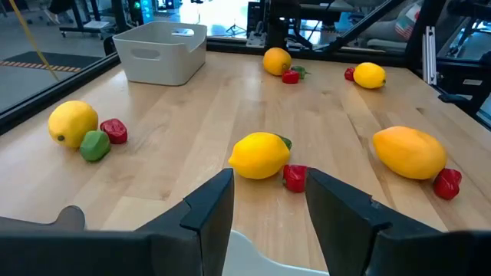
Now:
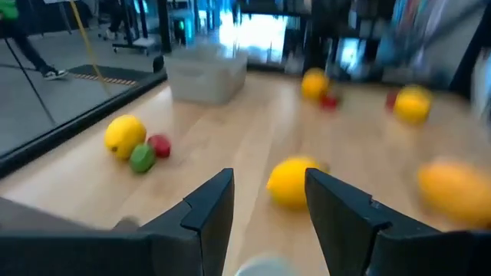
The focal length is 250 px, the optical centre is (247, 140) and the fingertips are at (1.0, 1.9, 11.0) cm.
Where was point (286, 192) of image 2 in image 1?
[250, 165]
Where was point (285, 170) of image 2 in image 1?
[249, 146]
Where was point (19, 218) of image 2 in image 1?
out of view
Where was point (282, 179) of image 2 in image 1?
[246, 154]
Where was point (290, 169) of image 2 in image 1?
[254, 145]
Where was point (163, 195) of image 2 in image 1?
[120, 184]
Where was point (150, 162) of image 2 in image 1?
[104, 150]
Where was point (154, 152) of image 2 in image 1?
[108, 139]
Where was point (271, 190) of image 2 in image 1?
[234, 164]
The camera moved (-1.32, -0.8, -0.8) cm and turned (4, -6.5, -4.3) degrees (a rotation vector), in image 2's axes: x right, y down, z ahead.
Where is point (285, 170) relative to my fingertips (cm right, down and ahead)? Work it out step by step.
Same point in image 1: (249, 146)
Lens distortion: small
With the camera's turn undone = (249, 146) rotated by (-4, 6.5, 4.3) degrees = (276, 165)
Parallax in x = 276 - 285 = -9 px, too small to triangulate
Depth ~ 27.1 cm
Right of the camera = (x - centre x) * depth / focal length = (285 - 247) * 27.1 / 250 = 4.1 cm
Down from the camera = (y - centre y) * depth / focal length = (170 - 140) * 27.1 / 250 = 3.3 cm
From the fingertips = (right, down, depth) - fingertips = (4.1, 3.3, 27.1) - (1.0, 1.9, 11.0) = (3.1, 1.4, 16.1) cm
Would closing now pinch that exact spot? no
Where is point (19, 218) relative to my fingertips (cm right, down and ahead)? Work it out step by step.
Same point in image 1: out of view, so can't triangulate
Depth ~ 18.6 cm
Right of the camera ~ -17.2 cm
Down from the camera ~ 5.8 cm
From the fingertips = (right, down, depth) - fingertips = (-17.2, 5.8, 18.6) - (1.0, 1.9, 11.0) = (-18.2, 3.9, 7.6) cm
Would closing now pinch that exact spot? no
